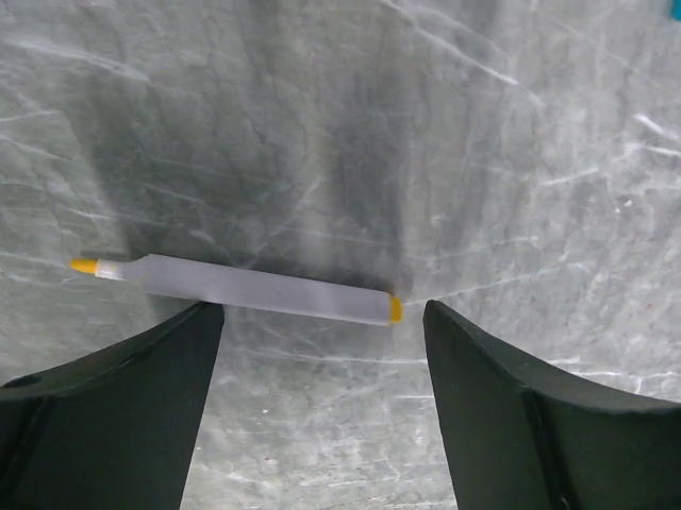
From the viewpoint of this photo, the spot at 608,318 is 21.2 cm away.
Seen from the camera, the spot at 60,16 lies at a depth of 8.8 cm.
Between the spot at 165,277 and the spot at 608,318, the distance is 21.1 cm.
